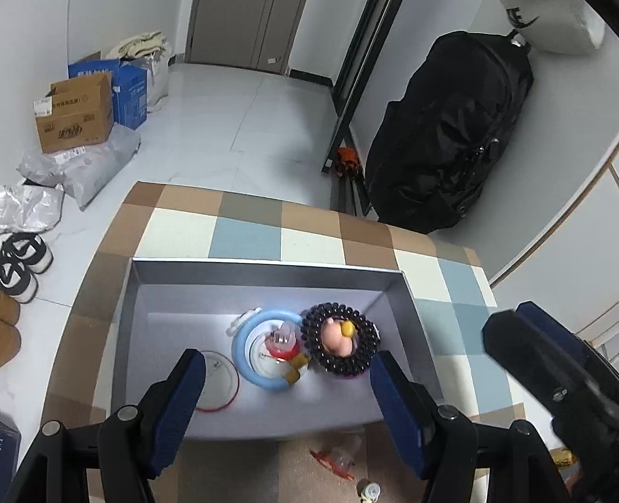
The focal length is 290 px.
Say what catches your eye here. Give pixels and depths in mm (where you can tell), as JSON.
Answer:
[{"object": "light blue ring", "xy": [248, 339]}, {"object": "red clear trinket", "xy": [336, 460]}, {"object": "small yellow-white charm", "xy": [369, 493], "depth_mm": 134}, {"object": "grey open box", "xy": [269, 267], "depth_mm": 171}, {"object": "black backpack", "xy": [445, 144], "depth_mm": 412}, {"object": "black bead bracelet", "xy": [341, 339]}]

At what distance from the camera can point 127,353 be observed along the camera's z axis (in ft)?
0.402

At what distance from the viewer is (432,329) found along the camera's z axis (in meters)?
0.255

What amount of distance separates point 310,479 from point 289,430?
0.125 ft

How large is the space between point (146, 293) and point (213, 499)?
13.9cm

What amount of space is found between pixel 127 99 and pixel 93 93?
0.286m

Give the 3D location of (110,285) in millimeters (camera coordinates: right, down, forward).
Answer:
(-154, 23, 183)

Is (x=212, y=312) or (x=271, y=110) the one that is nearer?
(x=212, y=312)

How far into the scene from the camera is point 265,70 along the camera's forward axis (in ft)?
6.580

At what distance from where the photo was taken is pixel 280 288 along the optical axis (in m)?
0.188

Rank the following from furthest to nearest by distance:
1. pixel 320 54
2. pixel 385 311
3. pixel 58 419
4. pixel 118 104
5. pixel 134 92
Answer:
pixel 320 54, pixel 134 92, pixel 118 104, pixel 385 311, pixel 58 419

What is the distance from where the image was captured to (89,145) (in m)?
0.712

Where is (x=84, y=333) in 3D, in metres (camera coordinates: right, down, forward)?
(-0.160, 0.054, 0.152)

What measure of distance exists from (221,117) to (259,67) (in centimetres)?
109.2

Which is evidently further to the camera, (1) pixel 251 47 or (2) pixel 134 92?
(1) pixel 251 47

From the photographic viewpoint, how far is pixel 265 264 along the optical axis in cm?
16.7

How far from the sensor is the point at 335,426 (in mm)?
170

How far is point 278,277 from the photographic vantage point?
180mm
